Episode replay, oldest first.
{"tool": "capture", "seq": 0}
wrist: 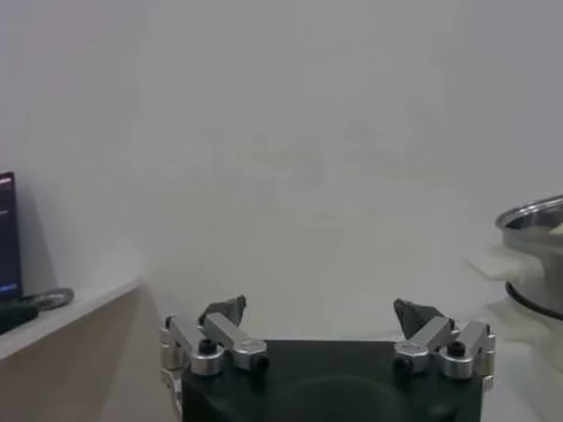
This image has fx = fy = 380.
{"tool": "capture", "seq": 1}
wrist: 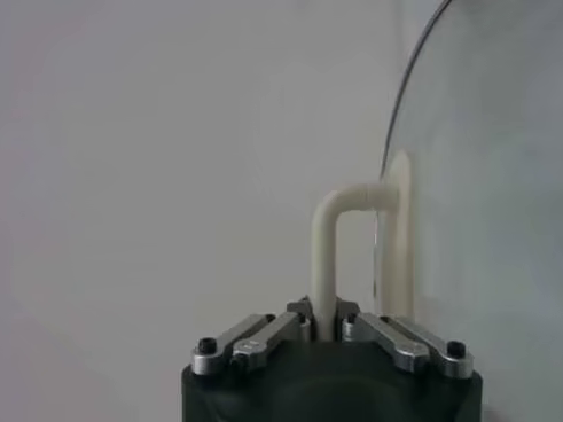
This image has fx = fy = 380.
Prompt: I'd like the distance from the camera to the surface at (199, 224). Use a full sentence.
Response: Relative to the camera, the surface at (199, 224) sits at a depth of 55.8 cm.

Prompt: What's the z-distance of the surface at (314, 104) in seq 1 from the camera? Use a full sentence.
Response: The distance from the camera to the surface at (314, 104) in seq 1 is 55.6 cm.

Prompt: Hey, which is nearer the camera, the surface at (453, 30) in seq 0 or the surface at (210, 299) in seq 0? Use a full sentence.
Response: Comparing the surface at (453, 30) in seq 0 with the surface at (210, 299) in seq 0, the nearer to the camera is the surface at (453, 30) in seq 0.

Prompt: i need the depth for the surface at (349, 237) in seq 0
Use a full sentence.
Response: The z-distance from the camera to the surface at (349, 237) in seq 0 is 67.2 cm.

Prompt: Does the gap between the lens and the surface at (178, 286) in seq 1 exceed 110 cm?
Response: no

